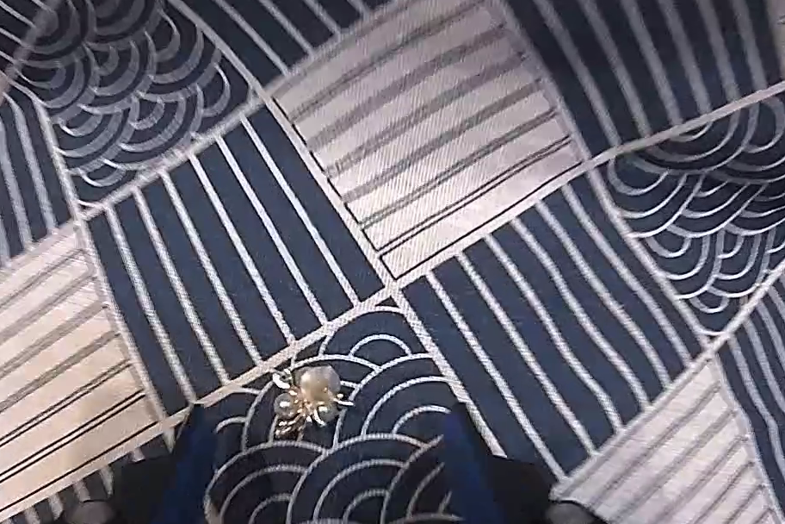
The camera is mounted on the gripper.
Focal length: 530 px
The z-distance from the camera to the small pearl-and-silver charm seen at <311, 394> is 0.14 m.
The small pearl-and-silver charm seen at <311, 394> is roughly 0.02 m across.
